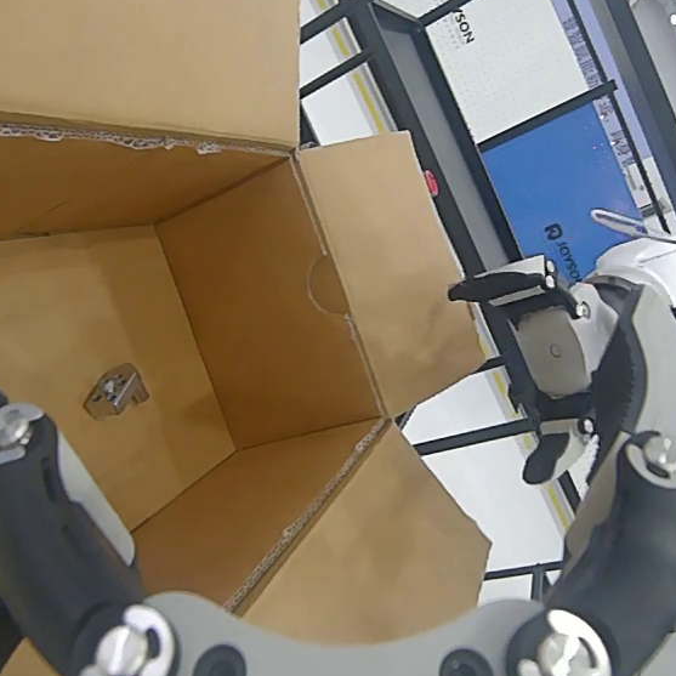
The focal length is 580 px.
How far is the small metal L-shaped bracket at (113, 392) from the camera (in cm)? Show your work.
Real size ≈ 4.8 cm
Edge pixels: (83, 408), (142, 377)
Size in the image = √((142 − 83)² + (408 − 377)²) = 67 px
Distance from the camera = focal length × real size / size in the image = 580 × 4.8 / 67 = 41.6 cm
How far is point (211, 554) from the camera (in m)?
0.312
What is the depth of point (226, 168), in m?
0.417
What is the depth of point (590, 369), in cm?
35.7
